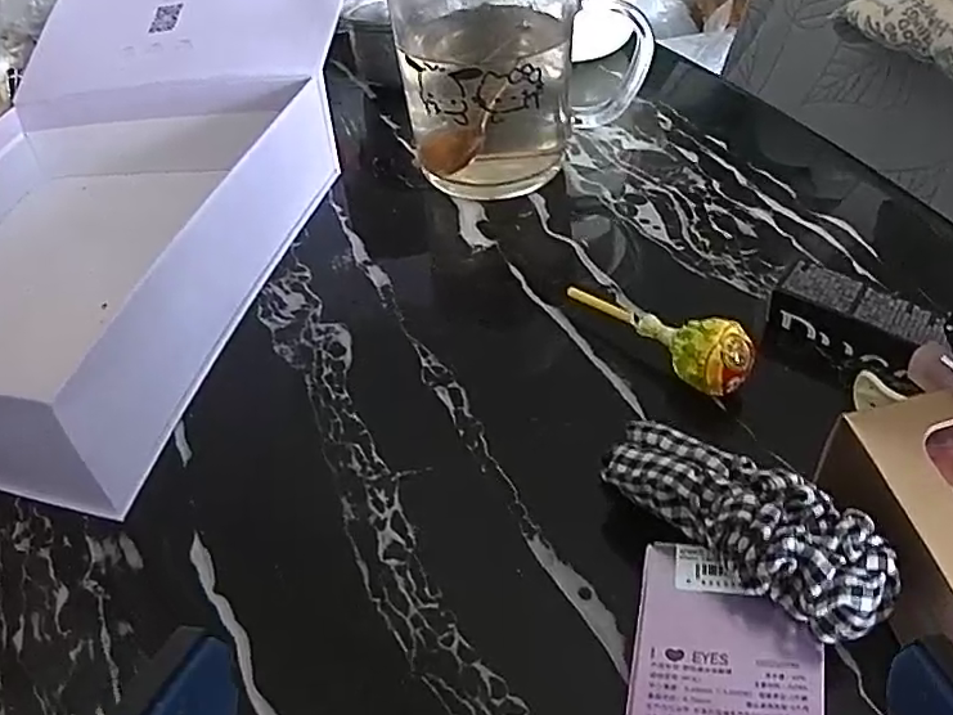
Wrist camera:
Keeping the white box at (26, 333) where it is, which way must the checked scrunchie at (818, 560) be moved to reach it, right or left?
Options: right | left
left
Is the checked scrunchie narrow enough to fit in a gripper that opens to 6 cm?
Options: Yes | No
Yes
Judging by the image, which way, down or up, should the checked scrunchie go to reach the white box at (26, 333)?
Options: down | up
up
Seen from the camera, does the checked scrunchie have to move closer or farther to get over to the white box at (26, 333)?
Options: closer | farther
farther
